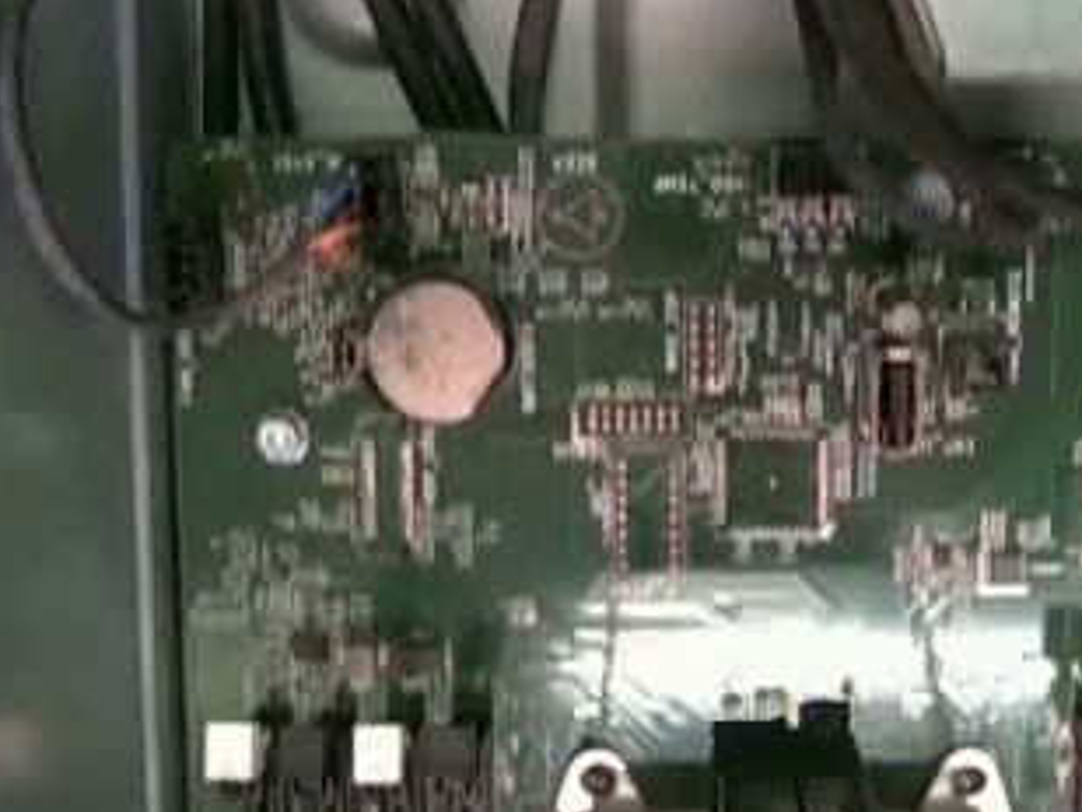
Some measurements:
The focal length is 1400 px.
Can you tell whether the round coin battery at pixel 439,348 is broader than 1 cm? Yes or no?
yes
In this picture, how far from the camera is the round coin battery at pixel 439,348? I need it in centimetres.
Maybe 19.8 cm.
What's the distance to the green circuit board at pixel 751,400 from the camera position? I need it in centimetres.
I'd estimate 20.5 cm.
